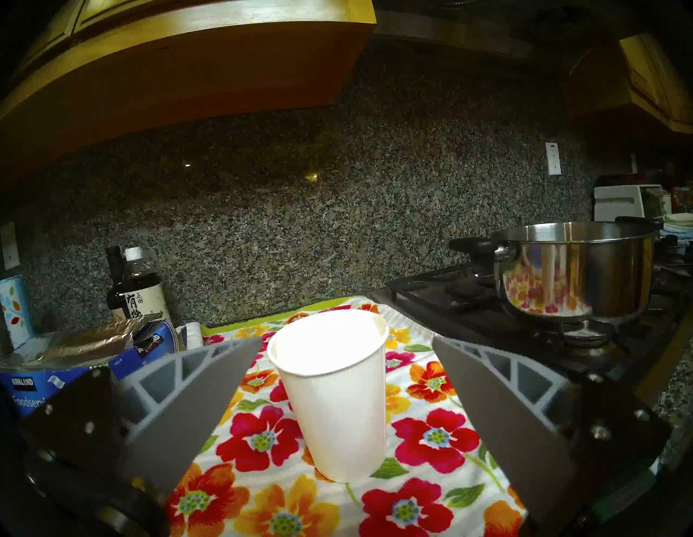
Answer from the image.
### Depth of the surface at <333, 447> from the viewer?
161 millimetres

### Which one is less deep in the scene, the surface at <360, 479> or the surface at <216, 42>?
the surface at <360, 479>

### What is the depth value of the surface at <243, 36>?
304 millimetres

### Which is the closer of the two, the surface at <263, 438> or the surface at <563, 66>?
the surface at <263, 438>

### depth from camera for the surface at <604, 290>
212 millimetres

